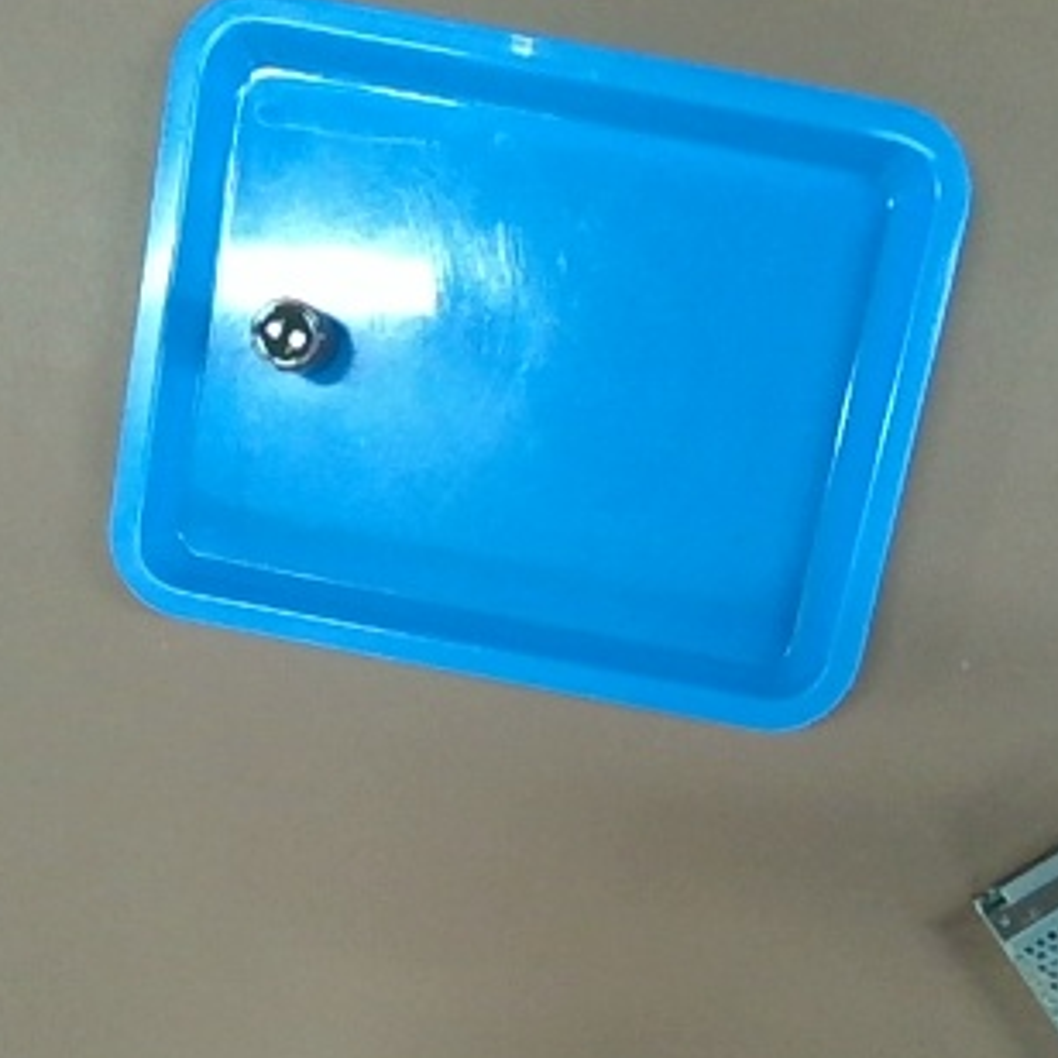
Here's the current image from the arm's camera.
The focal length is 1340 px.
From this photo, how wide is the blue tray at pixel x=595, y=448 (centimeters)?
~33.4 centimeters.
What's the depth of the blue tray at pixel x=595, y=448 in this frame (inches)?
~23.5 inches.
